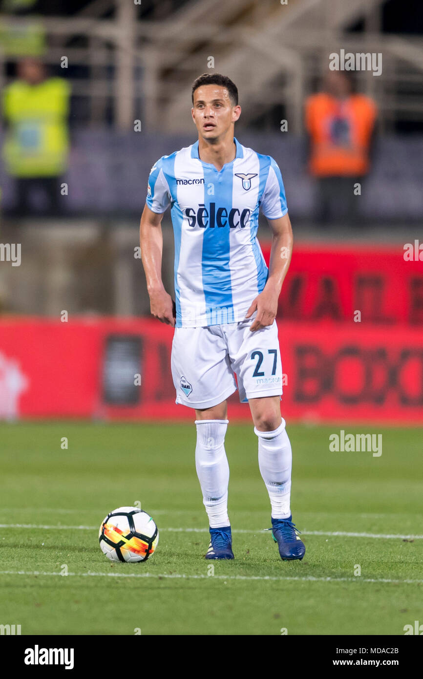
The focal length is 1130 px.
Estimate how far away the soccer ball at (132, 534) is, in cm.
593.0
